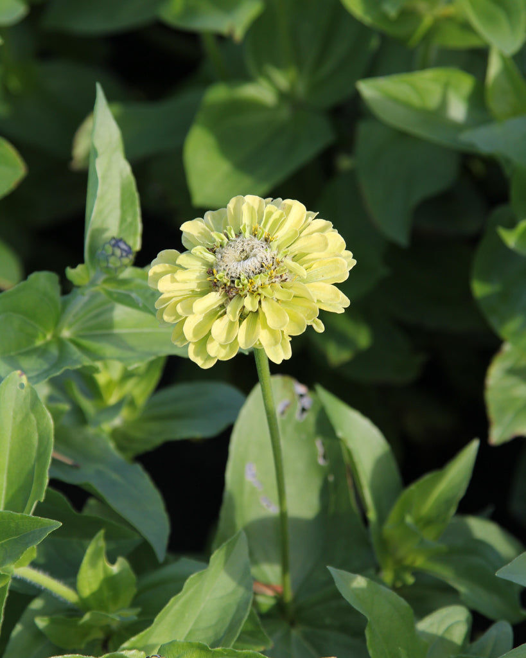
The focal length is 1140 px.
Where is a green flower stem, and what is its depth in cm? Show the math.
Position in the image: (279, 473)
Opposite edges: (264, 349), (289, 615)
Apparent size = sqrt((289 - 264)^2 + (615 - 349)^2) = 267 px
Actual size: about 8.0 cm
Distance = focal length * actual size / apparent size = 1140 * 8.0 / 267 = 34.2 cm
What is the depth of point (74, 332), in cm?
39.4
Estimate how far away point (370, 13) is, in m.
0.490
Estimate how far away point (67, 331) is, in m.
0.394
